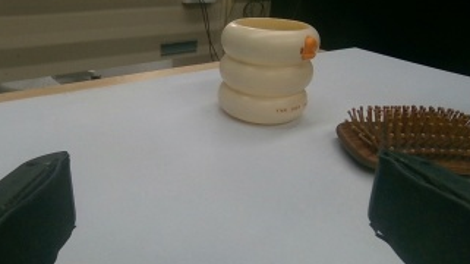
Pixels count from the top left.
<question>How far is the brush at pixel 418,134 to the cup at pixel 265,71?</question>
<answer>approx. 147 millimeters</answer>
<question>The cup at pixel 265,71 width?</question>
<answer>approx. 96 millimeters</answer>
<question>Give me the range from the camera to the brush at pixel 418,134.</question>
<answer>approx. 279 millimeters</answer>
